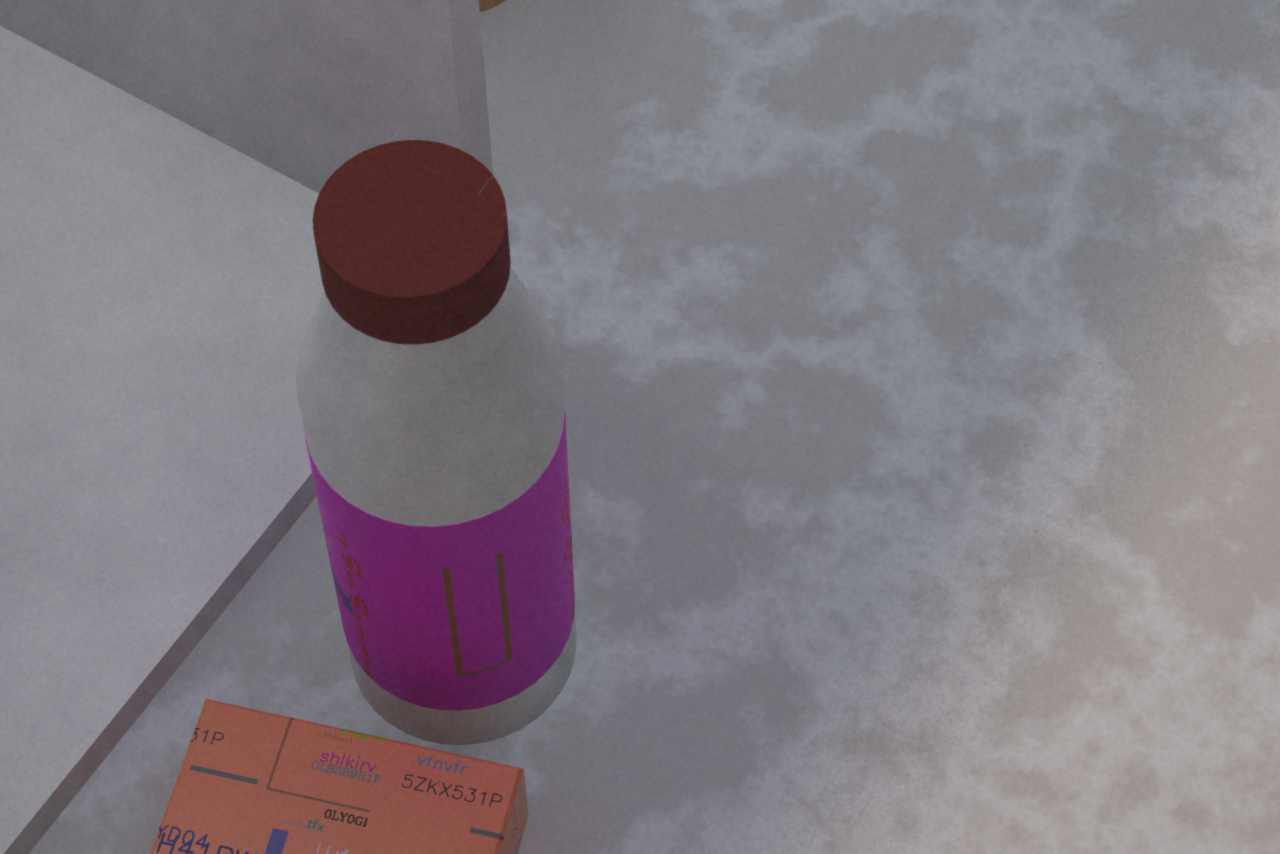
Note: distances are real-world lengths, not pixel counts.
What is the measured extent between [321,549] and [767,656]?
0.092m

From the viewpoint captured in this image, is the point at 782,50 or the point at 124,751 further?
the point at 782,50

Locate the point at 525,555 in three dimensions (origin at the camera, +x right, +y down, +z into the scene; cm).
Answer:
(-2.0, 2.2, 49.8)

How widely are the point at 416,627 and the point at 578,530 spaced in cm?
7.2

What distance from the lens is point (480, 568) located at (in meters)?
0.493

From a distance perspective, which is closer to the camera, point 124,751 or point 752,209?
point 124,751

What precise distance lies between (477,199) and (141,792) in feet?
0.528

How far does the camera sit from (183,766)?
52.3cm

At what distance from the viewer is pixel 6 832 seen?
0.530 m

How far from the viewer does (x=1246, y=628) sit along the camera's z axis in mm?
562

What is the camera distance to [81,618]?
554mm

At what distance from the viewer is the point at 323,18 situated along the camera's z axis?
55.2 cm

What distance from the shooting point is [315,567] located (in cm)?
57.0

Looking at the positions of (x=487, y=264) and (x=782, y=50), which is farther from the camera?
(x=782, y=50)

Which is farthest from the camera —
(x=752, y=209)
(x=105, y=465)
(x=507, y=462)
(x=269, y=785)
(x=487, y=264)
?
(x=752, y=209)

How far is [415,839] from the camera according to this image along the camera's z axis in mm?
515

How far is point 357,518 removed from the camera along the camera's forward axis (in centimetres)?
48.4

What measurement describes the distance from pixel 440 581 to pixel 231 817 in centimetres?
6.3

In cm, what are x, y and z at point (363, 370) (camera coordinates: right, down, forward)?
(-4.4, -0.9, 45.5)

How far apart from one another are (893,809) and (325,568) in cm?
12.2

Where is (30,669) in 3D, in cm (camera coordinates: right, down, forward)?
(-11.7, 4.6, 54.8)

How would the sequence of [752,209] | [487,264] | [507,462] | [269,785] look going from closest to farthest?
1. [487,264]
2. [507,462]
3. [269,785]
4. [752,209]

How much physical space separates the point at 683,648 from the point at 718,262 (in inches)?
3.65
